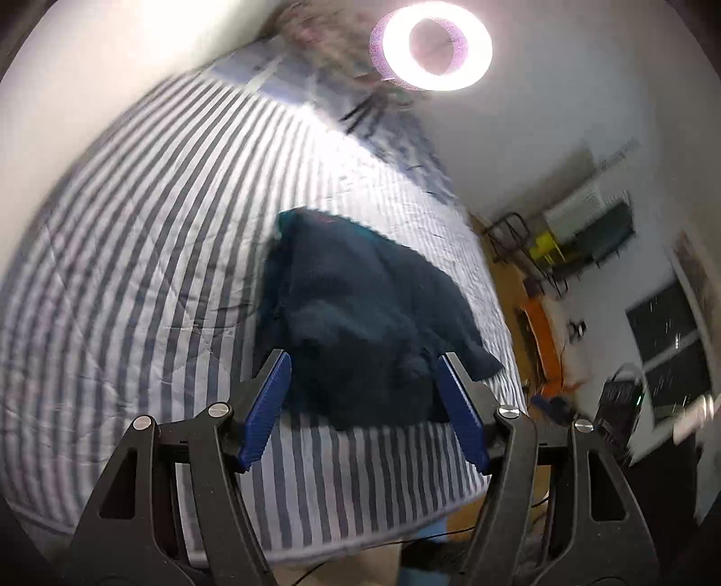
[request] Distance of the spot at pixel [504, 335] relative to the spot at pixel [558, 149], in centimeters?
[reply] 215.5 cm
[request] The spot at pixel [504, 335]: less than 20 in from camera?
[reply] no
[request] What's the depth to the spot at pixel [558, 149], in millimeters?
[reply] 1746 mm
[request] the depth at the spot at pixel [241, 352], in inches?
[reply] 9.3 in
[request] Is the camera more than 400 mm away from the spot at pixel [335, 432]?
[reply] no
